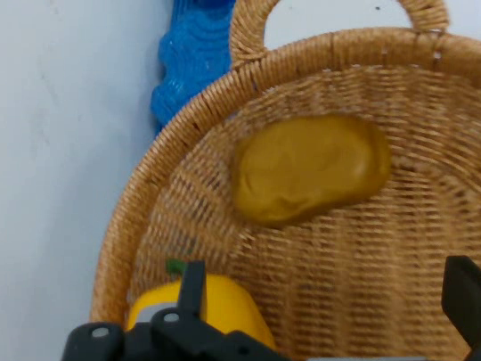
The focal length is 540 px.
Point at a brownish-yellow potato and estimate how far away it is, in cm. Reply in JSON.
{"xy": [303, 167], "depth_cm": 28.8}
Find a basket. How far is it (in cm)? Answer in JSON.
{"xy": [343, 283], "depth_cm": 30.2}
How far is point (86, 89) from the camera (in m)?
0.442
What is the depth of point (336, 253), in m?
0.309
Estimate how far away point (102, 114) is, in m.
0.458
